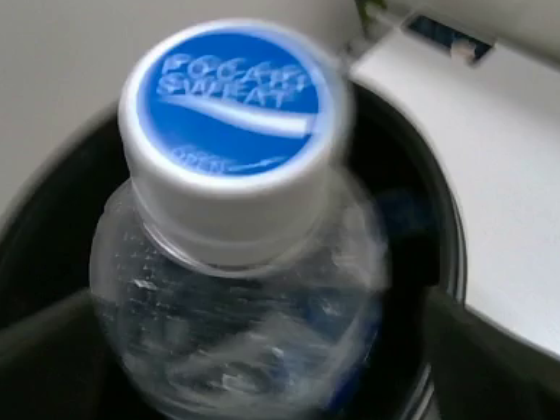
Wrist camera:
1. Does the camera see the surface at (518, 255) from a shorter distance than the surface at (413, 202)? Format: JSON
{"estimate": false}
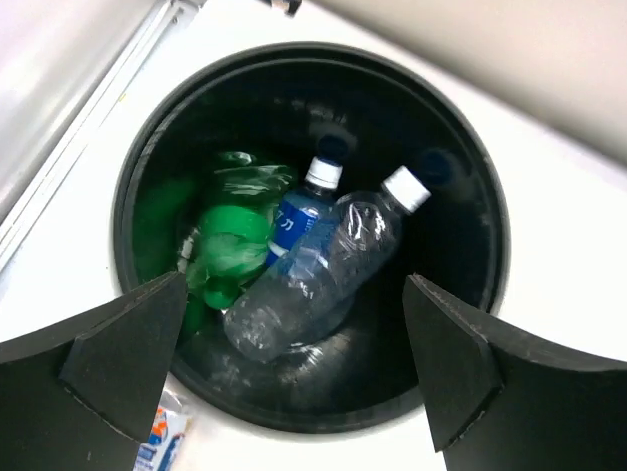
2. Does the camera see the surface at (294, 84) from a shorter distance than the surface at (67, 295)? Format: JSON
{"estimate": true}
